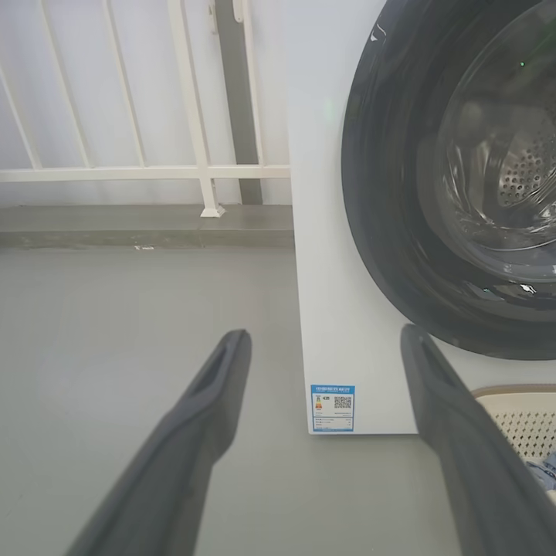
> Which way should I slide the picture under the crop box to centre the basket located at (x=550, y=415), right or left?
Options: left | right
left
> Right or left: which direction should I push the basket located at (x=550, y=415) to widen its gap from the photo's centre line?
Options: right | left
right
